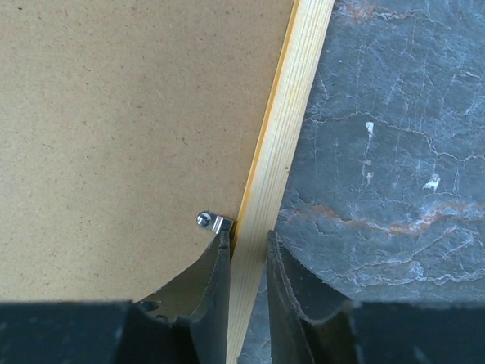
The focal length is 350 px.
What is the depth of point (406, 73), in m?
0.179
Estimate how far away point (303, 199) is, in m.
0.173
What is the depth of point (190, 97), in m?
0.155
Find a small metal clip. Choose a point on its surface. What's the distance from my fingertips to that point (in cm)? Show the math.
Where the fingertips would meet: at (249, 238), depth ≈ 14.9 cm
Small metal clip: at (211, 221), depth ≈ 15.9 cm
Ahead = object depth - fingertip depth = 15.9 - 14.9 = 1.0 cm
Right of the fingertips ≈ -1.7 cm
Down from the fingertips ≈ -0.7 cm
Total distance = √(ahead² + right² + down²) = √(1.0² + (-1.7)² + (-0.7)²) = 2.1 cm
